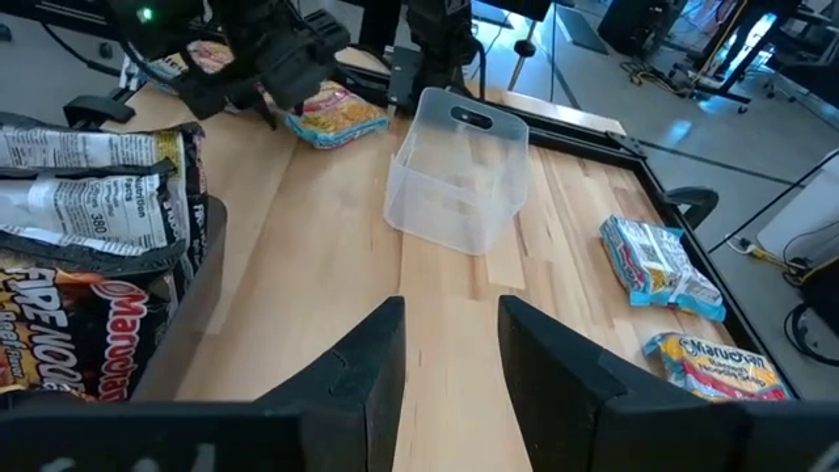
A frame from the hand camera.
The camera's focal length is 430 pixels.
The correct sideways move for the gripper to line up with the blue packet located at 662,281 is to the right.
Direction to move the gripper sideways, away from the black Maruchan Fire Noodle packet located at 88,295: right.
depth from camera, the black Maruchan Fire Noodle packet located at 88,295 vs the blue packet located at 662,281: closer
